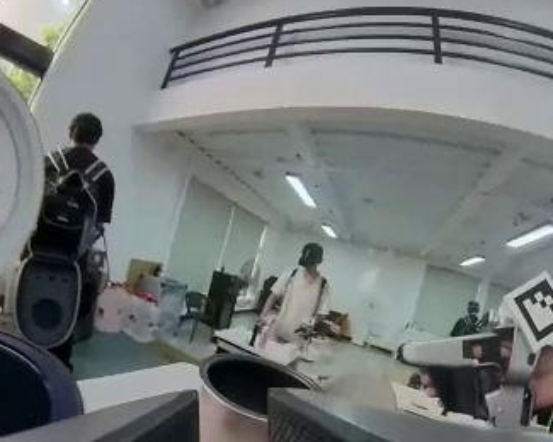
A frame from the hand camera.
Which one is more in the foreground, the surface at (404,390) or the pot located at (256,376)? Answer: the pot located at (256,376)
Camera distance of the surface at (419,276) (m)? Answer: approx. 5.50 m
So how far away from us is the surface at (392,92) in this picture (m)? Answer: approx. 1.82 m
